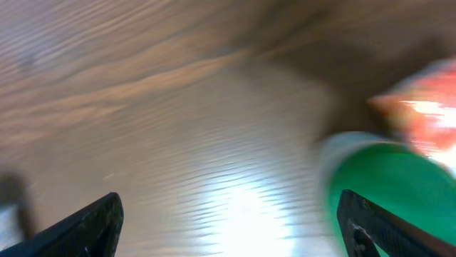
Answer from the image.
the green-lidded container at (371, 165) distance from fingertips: 8cm
